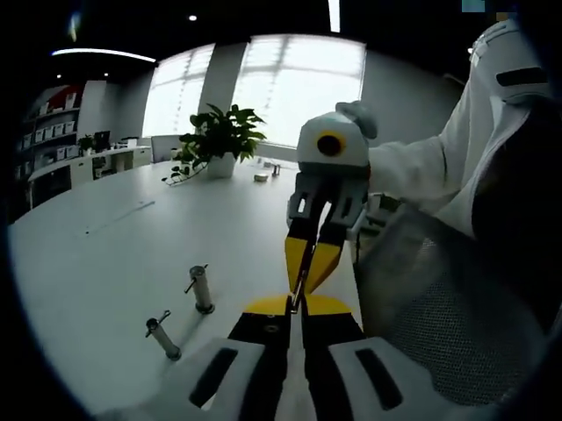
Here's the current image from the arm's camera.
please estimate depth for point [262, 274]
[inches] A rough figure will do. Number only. 12
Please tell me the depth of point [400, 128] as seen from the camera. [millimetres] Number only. 1931
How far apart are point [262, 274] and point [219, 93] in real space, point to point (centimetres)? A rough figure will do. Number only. 289
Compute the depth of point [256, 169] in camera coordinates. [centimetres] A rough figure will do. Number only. 117
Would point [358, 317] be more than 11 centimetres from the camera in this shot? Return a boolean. true
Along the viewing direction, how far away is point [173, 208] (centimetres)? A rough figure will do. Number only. 44
